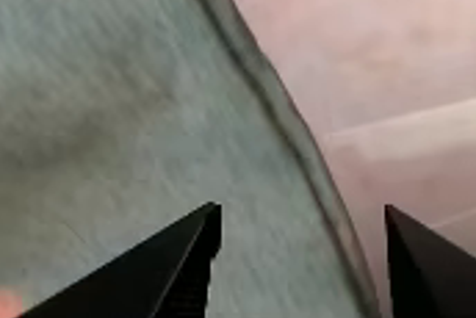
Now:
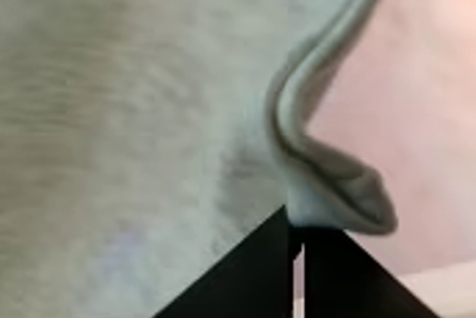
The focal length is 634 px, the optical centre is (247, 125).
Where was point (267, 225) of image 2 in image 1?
on the gripper
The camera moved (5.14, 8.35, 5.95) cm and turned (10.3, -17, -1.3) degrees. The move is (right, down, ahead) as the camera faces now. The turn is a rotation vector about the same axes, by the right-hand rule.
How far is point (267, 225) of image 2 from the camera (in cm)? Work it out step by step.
Match in image 1: it moves with the camera, so can't triangulate
Depth by eye ≈ 14.7 cm
